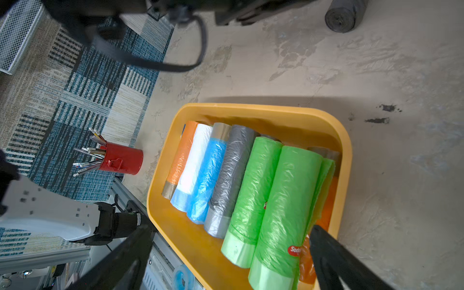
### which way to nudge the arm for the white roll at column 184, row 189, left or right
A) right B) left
B

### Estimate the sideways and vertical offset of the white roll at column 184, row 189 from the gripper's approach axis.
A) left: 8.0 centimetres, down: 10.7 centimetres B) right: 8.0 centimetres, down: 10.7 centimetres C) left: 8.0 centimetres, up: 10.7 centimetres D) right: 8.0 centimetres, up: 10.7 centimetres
A

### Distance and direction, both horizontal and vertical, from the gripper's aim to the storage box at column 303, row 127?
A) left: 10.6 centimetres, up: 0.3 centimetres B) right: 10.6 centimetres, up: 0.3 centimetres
B

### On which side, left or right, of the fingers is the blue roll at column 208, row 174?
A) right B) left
B

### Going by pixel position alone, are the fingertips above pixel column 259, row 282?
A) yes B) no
A

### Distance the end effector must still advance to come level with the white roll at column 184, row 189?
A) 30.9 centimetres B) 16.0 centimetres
B

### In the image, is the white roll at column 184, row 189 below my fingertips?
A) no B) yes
A

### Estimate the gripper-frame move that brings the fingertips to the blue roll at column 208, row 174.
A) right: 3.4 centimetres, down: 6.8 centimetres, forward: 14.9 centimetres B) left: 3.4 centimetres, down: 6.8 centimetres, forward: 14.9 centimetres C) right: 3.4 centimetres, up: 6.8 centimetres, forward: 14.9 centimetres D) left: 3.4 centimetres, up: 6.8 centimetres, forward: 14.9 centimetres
B

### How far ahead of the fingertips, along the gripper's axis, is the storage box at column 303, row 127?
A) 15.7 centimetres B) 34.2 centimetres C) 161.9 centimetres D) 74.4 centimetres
A

